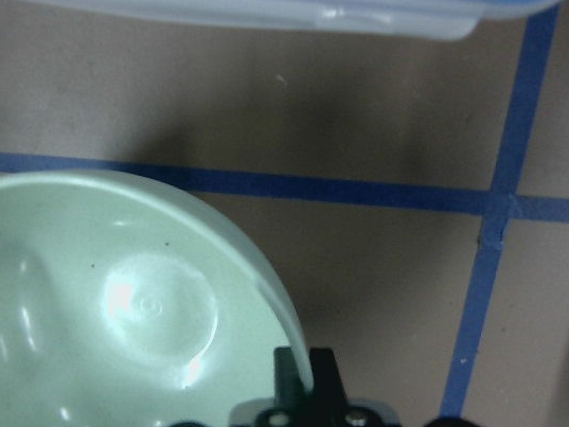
[request] Check whether the distance from the camera to the surface at (x=117, y=220) exceeds 7.6 centimetres. Write 1 for yes and 0 for no.
[reply] 1
[request] If I'm looking through this camera, how far away is the surface at (x=375, y=5)? (Unit: centimetres)
[reply] 10.2 centimetres
[request] What distance is the surface at (x=79, y=295) from the camera at? (Unit: centimetres)
[reply] 18.6 centimetres
[request] Camera-to-surface at (x=365, y=189) range? (Unit: centimetres)
[reply] 19.6 centimetres
[request] is the surface at (x=74, y=85) nearer to camera compared to the surface at (x=319, y=363)
Write 1 for yes and 0 for no.
[reply] 0
[request] What's the depth to the surface at (x=528, y=25)? (Unit: centimetres)
[reply] 17.1 centimetres
[request] How far does the surface at (x=528, y=25) sit from the surface at (x=365, y=189)? (Unit: centimetres)
[reply] 8.0 centimetres
